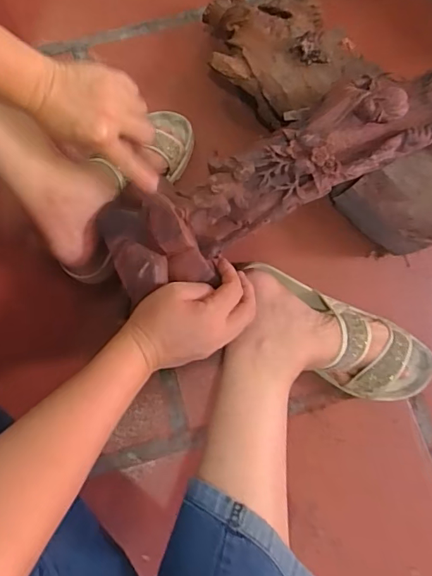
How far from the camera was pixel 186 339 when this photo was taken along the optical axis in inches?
16.29

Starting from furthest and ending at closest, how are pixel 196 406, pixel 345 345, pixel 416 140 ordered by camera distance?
pixel 196 406, pixel 345 345, pixel 416 140

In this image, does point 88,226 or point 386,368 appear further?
point 386,368

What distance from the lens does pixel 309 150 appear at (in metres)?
0.418

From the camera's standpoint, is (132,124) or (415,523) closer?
(132,124)

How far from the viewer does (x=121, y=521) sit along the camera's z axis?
540 mm

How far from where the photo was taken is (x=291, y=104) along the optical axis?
1.654 ft

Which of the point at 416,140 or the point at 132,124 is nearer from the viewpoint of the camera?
the point at 132,124

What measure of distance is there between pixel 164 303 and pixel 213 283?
58 mm

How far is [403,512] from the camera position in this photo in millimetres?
574

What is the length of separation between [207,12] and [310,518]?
59.7 cm

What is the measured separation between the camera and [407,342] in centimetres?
53.1

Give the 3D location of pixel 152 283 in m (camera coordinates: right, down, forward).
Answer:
(-0.062, -0.008, 0.439)

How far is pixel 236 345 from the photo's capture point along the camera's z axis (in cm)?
45.7

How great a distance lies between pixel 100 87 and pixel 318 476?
0.475 metres

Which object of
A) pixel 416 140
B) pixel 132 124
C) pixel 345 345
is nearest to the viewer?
pixel 132 124

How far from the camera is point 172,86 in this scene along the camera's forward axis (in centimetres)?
58.1

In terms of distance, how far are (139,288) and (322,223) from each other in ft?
0.862

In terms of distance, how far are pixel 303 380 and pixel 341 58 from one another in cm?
37.1

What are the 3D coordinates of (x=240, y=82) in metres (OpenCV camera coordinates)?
(0.029, -0.244, 0.514)

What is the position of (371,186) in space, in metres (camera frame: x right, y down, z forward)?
(0.165, -0.115, 0.510)

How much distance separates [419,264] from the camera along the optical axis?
60.0 cm

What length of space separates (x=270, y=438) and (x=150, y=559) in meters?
0.220
